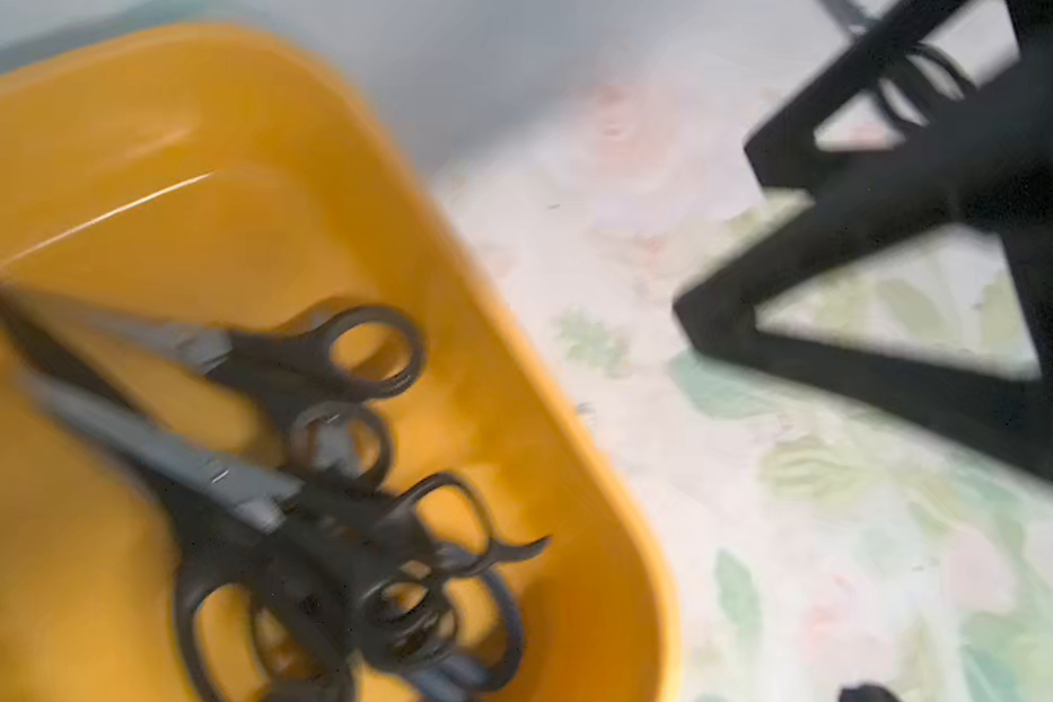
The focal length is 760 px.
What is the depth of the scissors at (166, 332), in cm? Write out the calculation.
Physical size ≈ 11.4 cm
Edges: (34, 293), (388, 398)
Size in pixels = √((388 - 34)² + (398 - 293)²) = 369 px
Depth = focal length · physical size / size in pixels = 760 · 11.4 / 369 = 23.5 cm
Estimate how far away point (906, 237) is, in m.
0.134
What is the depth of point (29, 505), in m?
0.223
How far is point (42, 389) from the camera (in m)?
0.222
